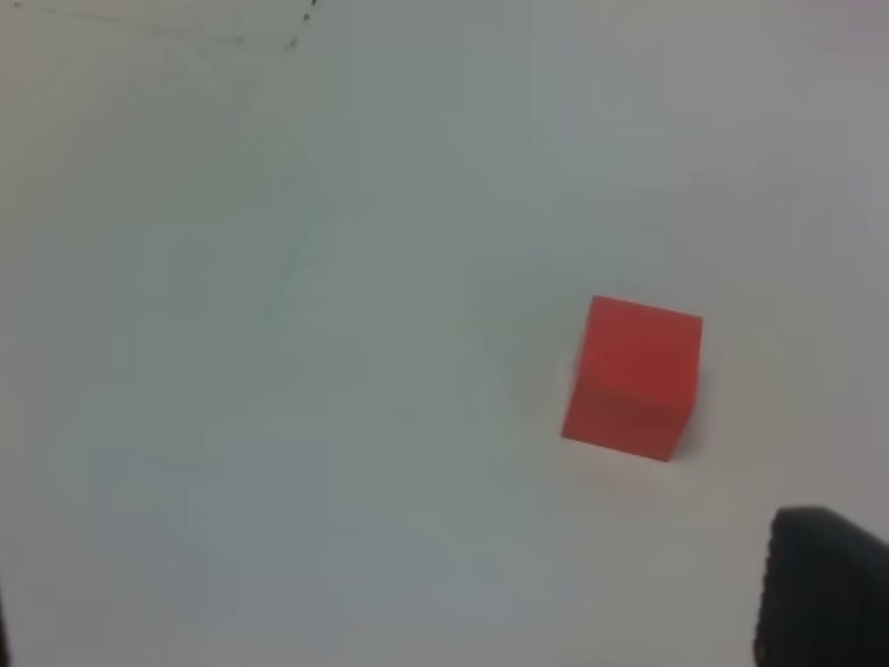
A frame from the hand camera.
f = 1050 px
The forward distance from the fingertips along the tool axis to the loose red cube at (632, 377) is 23.4 centimeters.
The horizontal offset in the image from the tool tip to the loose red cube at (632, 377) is 10.9 centimeters to the right.
